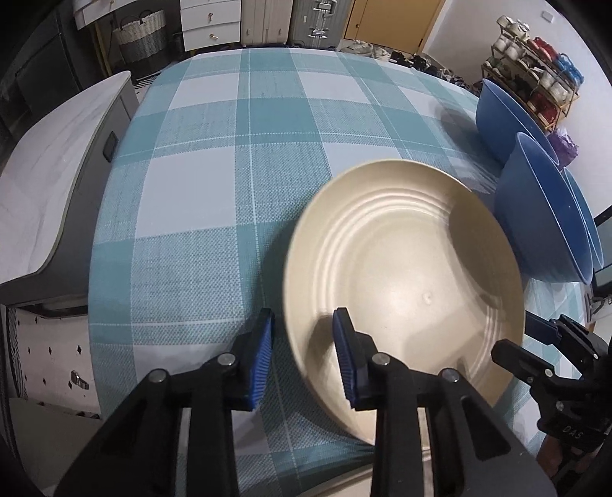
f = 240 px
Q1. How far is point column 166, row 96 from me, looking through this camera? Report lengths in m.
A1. ~0.187 meters

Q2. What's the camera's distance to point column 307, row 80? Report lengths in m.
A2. ~0.222 meters

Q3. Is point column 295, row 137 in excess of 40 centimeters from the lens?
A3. no

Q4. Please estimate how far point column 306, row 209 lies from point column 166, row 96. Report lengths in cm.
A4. ~22.8 centimeters

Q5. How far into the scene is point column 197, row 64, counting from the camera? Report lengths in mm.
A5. ~220 millimeters

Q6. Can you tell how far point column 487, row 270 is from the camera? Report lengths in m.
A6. ~0.151 meters

